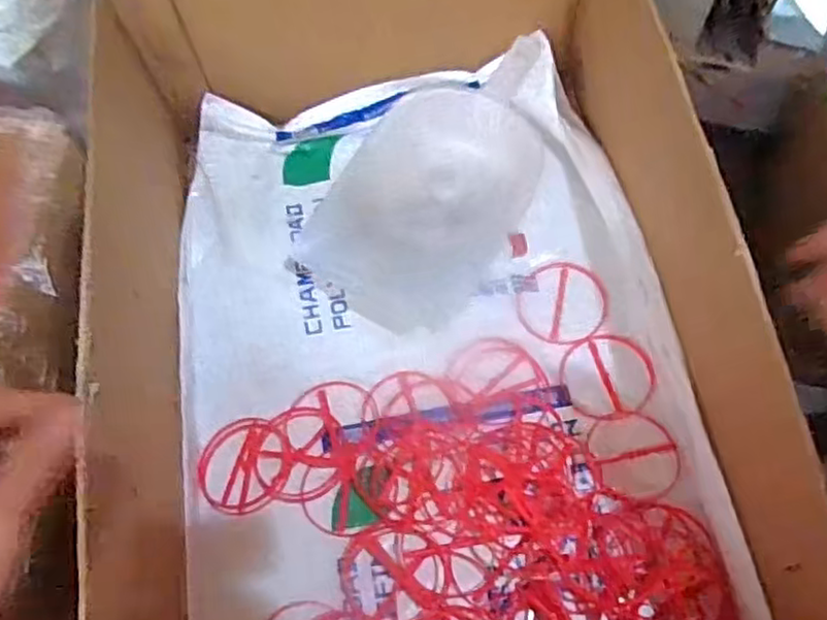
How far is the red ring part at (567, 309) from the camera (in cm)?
65.0
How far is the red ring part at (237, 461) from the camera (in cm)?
59.9
